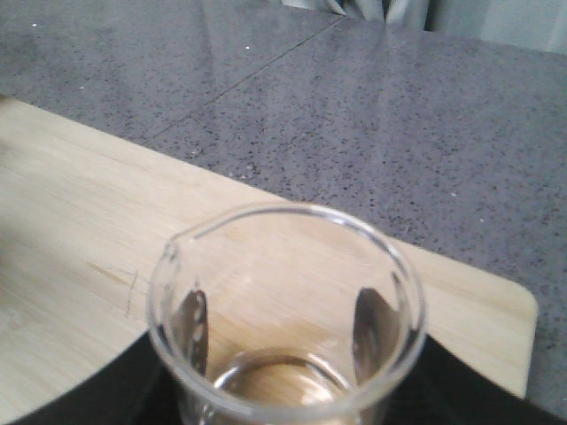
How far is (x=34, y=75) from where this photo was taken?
34.0 cm

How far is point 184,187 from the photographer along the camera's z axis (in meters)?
0.201

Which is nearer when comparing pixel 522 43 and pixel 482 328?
pixel 482 328

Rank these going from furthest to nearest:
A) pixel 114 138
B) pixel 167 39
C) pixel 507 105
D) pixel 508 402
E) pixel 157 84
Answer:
pixel 167 39
pixel 157 84
pixel 507 105
pixel 114 138
pixel 508 402

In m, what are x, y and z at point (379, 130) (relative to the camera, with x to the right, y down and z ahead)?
(0.060, -0.047, 0.282)

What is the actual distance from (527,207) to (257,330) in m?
0.169

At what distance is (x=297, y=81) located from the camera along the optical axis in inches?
13.37

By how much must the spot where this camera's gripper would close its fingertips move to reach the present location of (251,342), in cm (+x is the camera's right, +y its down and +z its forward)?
(-1.1, 0.7, 0.3)

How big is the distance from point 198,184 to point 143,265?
5.3 centimetres

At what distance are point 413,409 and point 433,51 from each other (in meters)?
0.378

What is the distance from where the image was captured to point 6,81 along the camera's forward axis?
33.2cm

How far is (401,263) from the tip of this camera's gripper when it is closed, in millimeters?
53

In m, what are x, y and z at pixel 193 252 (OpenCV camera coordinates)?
(-0.020, 0.011, 0.092)

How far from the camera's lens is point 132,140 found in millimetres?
267

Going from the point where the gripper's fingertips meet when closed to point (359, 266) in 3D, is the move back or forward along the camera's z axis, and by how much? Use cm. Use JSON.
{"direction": "back", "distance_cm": 1.9}

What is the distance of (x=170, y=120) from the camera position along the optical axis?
28.7 cm

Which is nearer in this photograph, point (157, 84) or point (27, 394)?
point (27, 394)

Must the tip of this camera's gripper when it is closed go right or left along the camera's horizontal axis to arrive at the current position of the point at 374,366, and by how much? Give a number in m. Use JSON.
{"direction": "right", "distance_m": 0.018}

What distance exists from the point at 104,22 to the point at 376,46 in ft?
0.894

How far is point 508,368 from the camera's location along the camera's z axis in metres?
0.133

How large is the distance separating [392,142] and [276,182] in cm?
8.4

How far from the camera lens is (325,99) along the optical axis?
12.41 inches

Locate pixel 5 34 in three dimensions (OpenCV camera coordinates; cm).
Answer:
(-26.6, -16.0, 41.3)

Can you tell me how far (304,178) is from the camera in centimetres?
23.9

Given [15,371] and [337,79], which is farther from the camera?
[337,79]

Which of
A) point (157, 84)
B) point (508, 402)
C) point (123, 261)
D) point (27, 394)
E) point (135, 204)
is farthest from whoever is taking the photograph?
point (157, 84)
